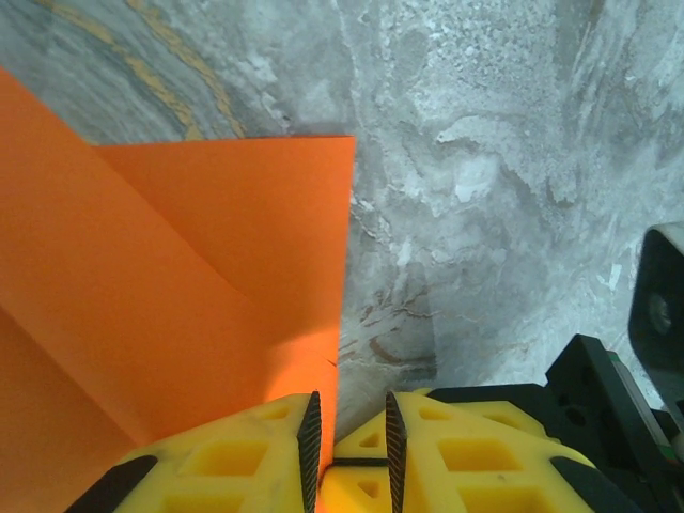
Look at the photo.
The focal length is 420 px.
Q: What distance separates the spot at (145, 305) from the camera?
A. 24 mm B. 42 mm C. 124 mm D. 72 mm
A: D.
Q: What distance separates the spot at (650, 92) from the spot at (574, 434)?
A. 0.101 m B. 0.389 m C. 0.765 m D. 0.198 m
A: D.
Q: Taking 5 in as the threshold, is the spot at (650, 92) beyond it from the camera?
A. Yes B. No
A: A.
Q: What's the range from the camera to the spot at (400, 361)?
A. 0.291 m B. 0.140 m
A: B.
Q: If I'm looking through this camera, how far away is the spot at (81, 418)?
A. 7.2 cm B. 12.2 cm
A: A.
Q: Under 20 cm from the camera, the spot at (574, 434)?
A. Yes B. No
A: A.
